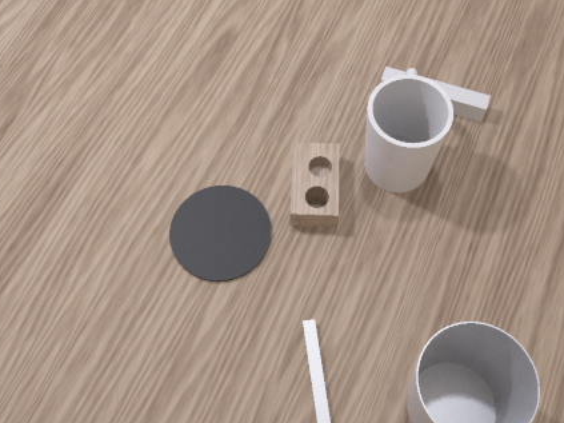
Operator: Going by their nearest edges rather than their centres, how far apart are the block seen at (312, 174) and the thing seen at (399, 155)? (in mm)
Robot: approx. 24 millimeters
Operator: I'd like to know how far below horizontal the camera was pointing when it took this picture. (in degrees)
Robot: approx. 66°
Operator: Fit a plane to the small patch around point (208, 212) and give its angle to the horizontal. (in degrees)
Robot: approx. 0°
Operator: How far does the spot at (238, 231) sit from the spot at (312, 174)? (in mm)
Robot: approx. 90 millimeters
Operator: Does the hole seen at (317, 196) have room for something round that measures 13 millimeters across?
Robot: yes
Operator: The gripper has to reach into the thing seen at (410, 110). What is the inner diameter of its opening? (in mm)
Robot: approx. 65 millimeters
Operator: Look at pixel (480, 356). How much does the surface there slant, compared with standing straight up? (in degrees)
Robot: approx. 5°
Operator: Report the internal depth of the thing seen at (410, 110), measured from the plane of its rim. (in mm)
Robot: approx. 92 millimeters
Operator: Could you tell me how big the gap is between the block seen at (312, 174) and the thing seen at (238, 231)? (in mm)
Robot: approx. 18 millimeters
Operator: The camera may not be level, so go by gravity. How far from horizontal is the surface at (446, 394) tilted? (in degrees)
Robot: approx. 0°
